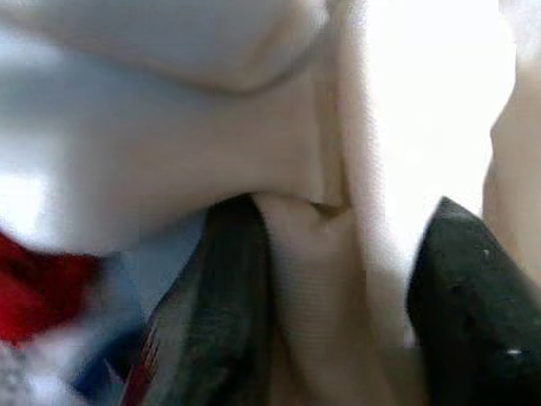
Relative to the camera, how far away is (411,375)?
2.92 inches

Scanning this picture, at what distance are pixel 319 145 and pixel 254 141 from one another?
0.011m

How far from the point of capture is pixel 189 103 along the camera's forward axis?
80 millimetres

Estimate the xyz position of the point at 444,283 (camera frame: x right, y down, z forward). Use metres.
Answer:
(0.024, 0.011, 0.065)

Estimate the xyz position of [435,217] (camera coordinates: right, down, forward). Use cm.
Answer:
(2.5, 0.2, 7.2)

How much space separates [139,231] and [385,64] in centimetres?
5.1

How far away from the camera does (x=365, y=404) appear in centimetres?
7.9

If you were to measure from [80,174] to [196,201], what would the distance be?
0.069 feet

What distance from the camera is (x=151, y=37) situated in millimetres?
71

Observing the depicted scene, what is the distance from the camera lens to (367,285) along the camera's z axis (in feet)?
0.240

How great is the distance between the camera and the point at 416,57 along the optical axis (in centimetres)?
7.6

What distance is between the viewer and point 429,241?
2.74 inches

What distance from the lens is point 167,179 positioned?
0.082 metres

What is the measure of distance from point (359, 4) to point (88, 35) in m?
0.041

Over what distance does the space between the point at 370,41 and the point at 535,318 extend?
44 mm

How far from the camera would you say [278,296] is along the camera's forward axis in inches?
3.07

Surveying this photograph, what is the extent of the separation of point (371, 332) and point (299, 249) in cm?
1.8

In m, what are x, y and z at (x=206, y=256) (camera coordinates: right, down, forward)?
(-0.009, 0.008, 0.070)
